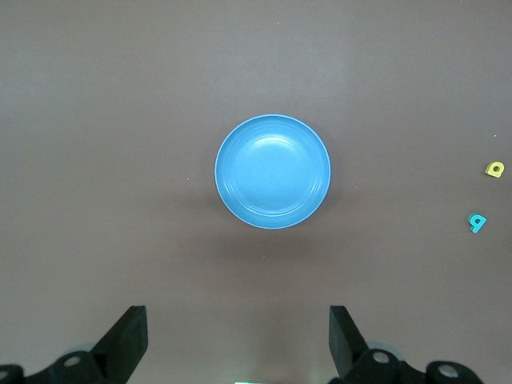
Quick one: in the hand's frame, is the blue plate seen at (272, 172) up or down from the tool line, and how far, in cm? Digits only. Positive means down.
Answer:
-6.9
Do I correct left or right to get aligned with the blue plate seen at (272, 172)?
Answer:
right
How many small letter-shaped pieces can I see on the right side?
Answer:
Two
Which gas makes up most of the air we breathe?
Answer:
Nitrogen
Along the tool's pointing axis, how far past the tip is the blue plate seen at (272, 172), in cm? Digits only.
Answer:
38.8
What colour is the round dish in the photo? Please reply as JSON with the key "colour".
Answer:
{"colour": "blue"}
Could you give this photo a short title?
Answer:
Plate and letters on grey
